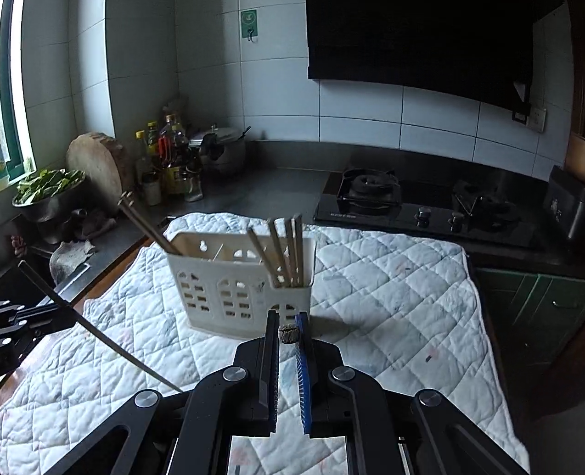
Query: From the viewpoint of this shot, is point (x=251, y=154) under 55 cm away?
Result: No.
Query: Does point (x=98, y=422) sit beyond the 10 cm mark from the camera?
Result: Yes.
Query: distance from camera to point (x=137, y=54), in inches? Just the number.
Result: 32.0
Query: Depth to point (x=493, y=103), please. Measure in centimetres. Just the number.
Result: 77.8
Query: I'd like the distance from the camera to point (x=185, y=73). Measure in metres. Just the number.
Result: 1.076
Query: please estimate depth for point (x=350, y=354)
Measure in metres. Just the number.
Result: 0.367
